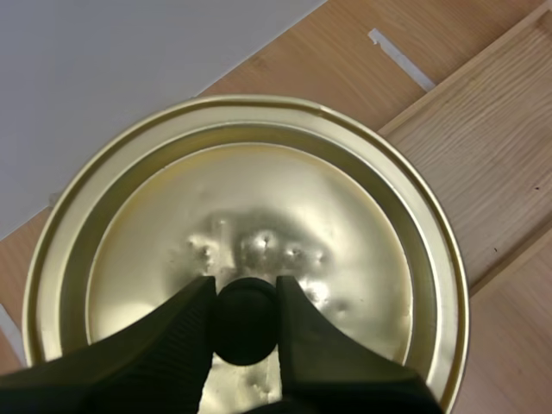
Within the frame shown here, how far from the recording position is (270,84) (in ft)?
1.117

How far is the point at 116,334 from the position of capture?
8.1 cm

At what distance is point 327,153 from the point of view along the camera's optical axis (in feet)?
0.477

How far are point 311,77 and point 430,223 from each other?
9.68 inches

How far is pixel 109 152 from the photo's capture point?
0.137 m

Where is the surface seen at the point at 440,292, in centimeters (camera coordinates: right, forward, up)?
(6.5, 13.5, -3.7)

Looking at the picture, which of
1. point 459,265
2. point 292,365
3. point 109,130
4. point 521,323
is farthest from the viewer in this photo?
point 109,130

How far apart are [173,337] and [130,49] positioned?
1.195 ft

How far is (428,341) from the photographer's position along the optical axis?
0.135 m

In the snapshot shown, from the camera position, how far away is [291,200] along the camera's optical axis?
0.484ft

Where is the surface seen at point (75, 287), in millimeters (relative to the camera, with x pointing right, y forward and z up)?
(-84, 137, -35)

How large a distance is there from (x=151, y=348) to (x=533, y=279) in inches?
12.89

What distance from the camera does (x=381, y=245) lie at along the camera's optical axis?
0.476ft

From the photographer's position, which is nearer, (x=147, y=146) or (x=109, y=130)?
(x=147, y=146)

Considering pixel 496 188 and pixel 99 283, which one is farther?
pixel 496 188

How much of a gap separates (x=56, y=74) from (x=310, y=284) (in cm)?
37.3

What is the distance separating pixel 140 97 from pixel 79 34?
109mm

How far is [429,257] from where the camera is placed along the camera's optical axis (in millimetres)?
137

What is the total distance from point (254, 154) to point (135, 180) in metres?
0.052

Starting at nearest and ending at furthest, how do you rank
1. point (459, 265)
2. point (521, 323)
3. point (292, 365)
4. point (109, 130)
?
point (292, 365)
point (459, 265)
point (521, 323)
point (109, 130)

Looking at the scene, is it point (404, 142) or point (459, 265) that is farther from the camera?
point (404, 142)

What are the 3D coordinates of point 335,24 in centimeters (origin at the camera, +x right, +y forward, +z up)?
(5.7, 35.0, 18.6)

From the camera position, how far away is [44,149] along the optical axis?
1.108 feet
